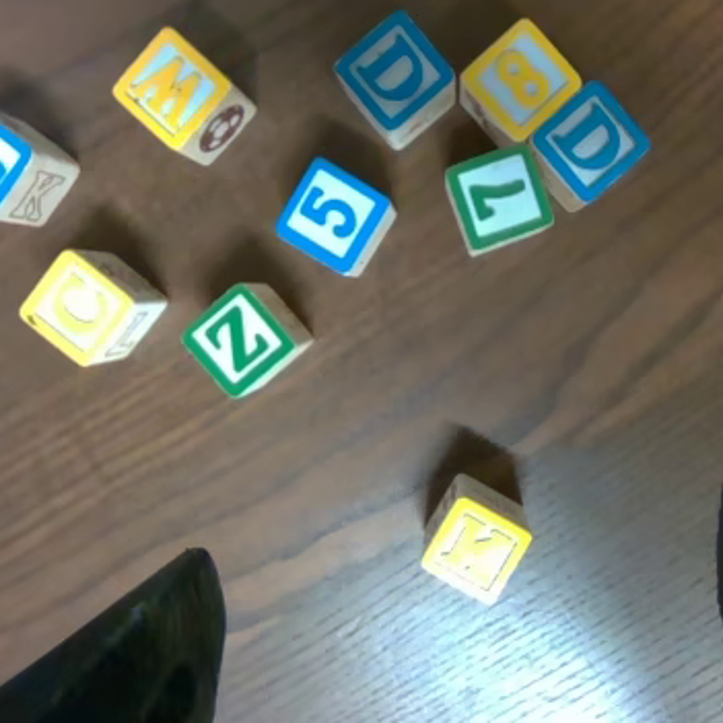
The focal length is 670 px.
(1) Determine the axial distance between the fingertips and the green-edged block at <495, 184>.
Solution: 6.2 in.
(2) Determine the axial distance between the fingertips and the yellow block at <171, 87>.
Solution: 6.5 in.
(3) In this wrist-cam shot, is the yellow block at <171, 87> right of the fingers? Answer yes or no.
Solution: No.
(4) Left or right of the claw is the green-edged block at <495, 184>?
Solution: Right.
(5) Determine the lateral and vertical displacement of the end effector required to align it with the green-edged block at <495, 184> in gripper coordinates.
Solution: Right by 0.6 in, up by 1.1 in.
